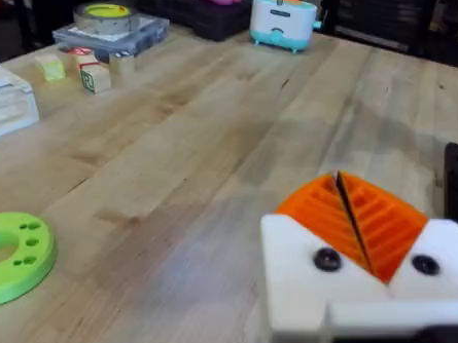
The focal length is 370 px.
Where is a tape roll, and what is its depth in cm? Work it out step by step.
Pixel: (106, 17)
Edges: (74, 17), (138, 17)
Size in the image = 138 - 74 = 64 px
Real size ≈ 11.0 cm
Depth = focal length × real size / size in the image = 370 × 11.0 / 64 = 63.6 cm
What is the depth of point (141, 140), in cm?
48.7
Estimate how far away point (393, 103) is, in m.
0.664
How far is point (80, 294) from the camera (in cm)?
30.6
